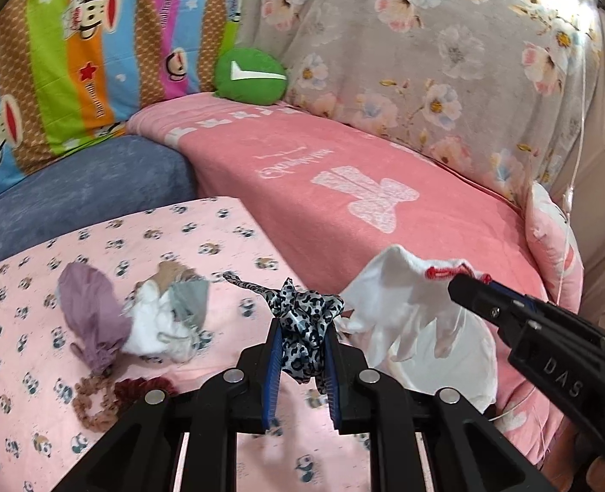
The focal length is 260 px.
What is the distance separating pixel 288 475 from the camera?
19.8cm

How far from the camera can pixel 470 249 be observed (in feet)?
1.712

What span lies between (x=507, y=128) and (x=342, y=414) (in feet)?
3.463

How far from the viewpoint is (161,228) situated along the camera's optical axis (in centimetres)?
43.7

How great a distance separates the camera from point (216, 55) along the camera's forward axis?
92.9cm

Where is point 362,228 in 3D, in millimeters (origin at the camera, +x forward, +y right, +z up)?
(488, 114, 33)

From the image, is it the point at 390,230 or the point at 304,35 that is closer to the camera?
the point at 390,230

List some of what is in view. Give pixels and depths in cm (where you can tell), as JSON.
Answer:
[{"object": "purple cloth", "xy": [89, 308], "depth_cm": 21.7}, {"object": "striped pillow", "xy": [85, 65]}, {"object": "pink blanket", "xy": [341, 172], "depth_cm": 64.9}, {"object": "green cushion", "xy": [251, 76], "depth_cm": 100.8}, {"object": "glove", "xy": [405, 304], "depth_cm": 15.8}, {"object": "bin", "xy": [448, 364], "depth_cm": 42.3}]

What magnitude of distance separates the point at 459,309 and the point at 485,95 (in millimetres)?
939

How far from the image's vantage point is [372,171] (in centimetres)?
70.4

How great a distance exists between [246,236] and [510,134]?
3.150 ft

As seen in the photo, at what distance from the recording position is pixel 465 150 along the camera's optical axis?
815 millimetres

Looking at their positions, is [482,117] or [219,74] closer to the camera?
[482,117]

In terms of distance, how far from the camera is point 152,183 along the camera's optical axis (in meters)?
0.631

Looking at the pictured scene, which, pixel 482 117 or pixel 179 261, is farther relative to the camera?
pixel 482 117

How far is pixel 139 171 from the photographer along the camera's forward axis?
61.3cm

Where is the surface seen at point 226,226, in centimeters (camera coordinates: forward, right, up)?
(47.7, -14.3, 3.8)

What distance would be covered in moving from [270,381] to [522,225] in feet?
3.384
